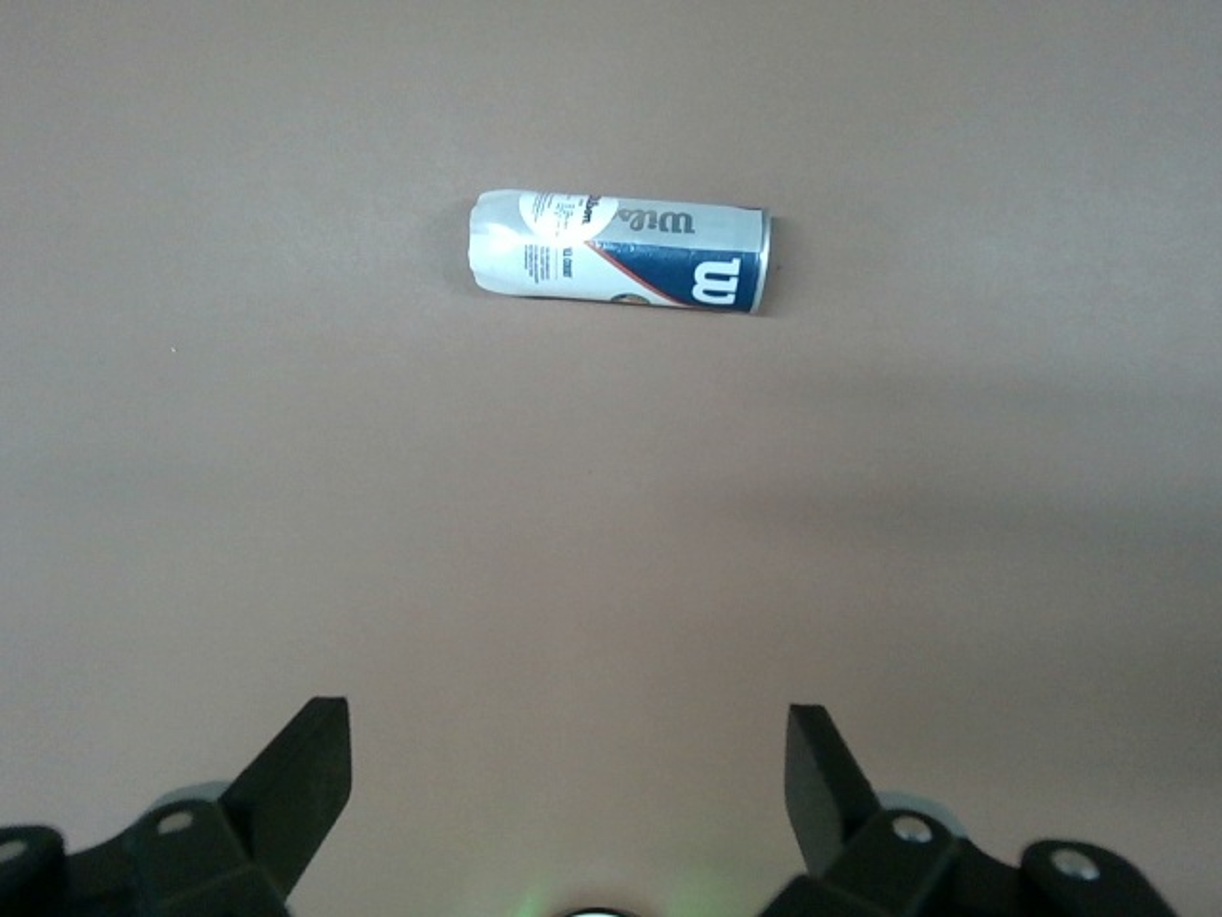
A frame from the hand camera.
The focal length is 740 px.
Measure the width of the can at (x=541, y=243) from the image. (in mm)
71 millimetres
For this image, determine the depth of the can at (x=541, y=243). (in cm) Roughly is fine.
52 centimetres
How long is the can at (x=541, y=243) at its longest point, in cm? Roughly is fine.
21 centimetres
